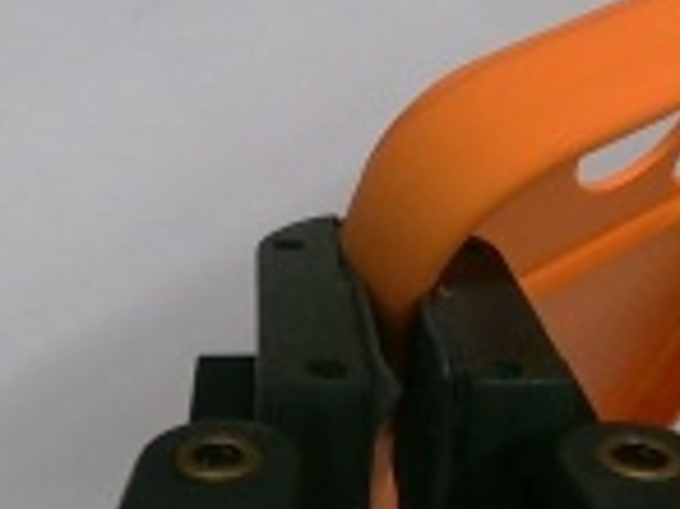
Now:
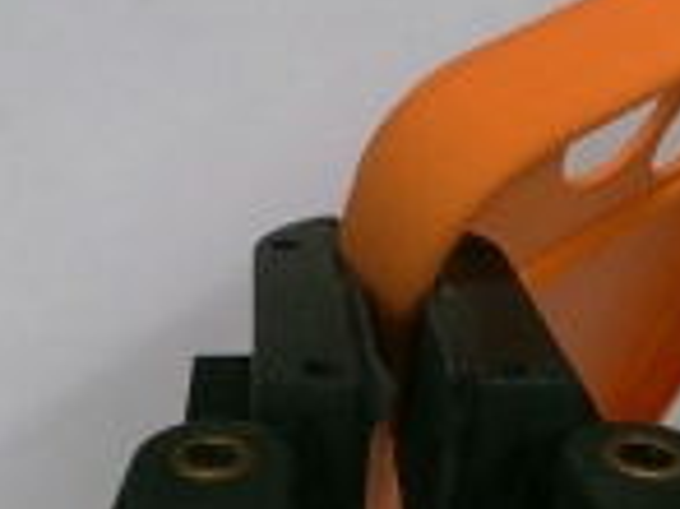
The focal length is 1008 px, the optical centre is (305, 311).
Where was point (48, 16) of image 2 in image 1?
[42, 18]
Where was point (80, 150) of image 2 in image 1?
[71, 154]
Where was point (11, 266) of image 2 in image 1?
out of view
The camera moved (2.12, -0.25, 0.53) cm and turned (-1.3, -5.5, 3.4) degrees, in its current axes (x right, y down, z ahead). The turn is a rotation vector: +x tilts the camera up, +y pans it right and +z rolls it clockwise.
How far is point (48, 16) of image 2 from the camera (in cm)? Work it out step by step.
Same point in image 1: (42, 18)
Lens distortion: small
Corrected for the turn = (42, 18) rotated by (1.3, 5.5, -3.4) degrees = (125, 13)
Parallax in x = 125 - 48 = 77 px
Pixels from centre = 125 - 305 = -180 px
Depth = (focal length * move right - pixels from centre * move ahead) / parallax = (1008 * 2.12 - (-180) * 0.53) / 77 = (2136.96 - (-95.4)) / 77 = 2232.36 / 77 = 29.0 cm
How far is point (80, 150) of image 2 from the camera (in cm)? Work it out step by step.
Same point in image 1: (71, 154)
Lens distortion: small
Corrected for the turn = (71, 154) rotated by (1.3, 5.5, -3.4) degrees = (161, 145)
Parallax in x = 161 - 80 = 81 px
Pixels from centre = 161 - 305 = -144 px
Depth = (focal length * move right - pixels from centre * move ahead) / parallax = (1008 * 2.12 - (-144) * 0.53) / 81 = (2136.96 - (-76.32)) / 81 = 2213.28 / 81 = 27.3 cm
